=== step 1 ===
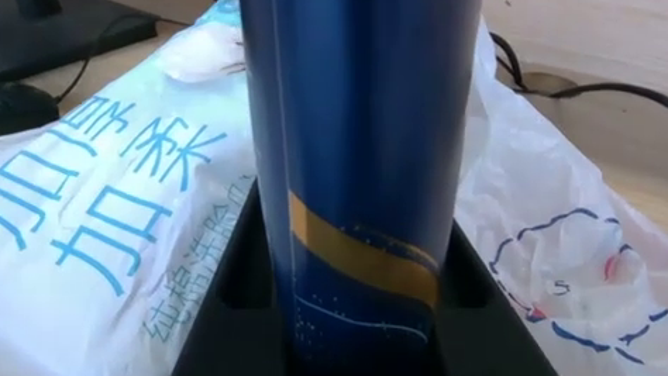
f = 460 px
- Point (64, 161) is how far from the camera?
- About 0.131m.
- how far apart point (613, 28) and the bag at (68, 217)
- About 0.397m.
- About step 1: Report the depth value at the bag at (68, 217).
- About 0.119m.
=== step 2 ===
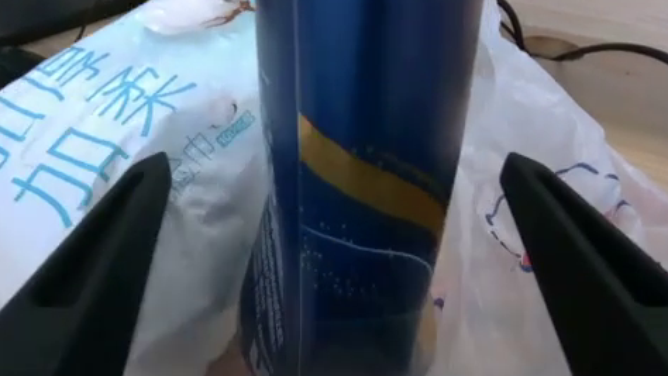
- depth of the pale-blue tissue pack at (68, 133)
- About 0.124m.
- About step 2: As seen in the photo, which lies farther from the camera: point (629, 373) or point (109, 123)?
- Point (109, 123).
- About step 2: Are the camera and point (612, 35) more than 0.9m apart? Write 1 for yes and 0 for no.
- 0
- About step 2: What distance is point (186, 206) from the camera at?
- About 0.117m.
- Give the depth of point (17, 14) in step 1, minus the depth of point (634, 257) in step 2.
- 0.340m.
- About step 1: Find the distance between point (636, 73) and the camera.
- About 0.372m.
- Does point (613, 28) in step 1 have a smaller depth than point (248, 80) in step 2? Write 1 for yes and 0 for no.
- 0
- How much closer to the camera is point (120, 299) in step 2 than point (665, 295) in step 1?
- 0.046m.
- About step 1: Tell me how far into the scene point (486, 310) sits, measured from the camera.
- About 0.080m.
